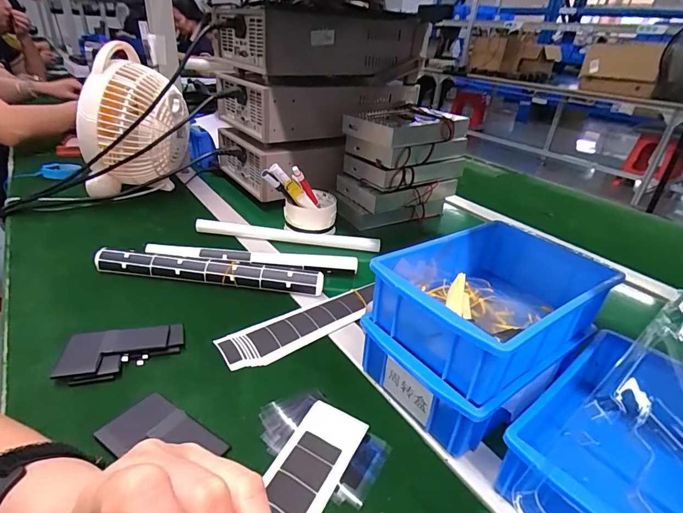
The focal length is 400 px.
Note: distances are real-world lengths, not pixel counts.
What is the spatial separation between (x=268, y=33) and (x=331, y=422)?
1.795 ft

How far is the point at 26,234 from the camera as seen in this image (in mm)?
577

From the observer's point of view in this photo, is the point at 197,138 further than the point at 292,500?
Yes

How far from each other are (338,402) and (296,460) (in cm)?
6.8

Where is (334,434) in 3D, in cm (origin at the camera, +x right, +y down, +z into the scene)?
(-0.7, 15.1, 33.7)

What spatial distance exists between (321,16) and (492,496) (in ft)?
2.154

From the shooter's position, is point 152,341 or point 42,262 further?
point 42,262

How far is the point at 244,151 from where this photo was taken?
73.1 cm

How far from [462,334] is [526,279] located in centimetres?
20.0

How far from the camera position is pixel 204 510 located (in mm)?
137

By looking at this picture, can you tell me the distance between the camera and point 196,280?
509 mm

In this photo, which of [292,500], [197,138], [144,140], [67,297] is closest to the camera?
[292,500]

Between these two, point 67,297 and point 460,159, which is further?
point 460,159

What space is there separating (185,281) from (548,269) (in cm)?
43.0

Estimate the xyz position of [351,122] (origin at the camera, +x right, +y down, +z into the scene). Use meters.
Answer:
(0.017, -0.230, 0.683)

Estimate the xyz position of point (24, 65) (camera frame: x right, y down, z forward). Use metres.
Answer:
(-1.519, -0.915, 1.831)

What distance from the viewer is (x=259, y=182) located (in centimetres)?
73.6

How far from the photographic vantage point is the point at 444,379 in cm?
31.7

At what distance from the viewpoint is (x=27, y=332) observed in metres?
0.404

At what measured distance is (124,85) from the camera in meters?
0.631

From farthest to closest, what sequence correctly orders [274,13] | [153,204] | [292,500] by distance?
[153,204] → [274,13] → [292,500]

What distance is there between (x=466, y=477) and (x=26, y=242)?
2.075ft

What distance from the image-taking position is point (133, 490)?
12.3 centimetres
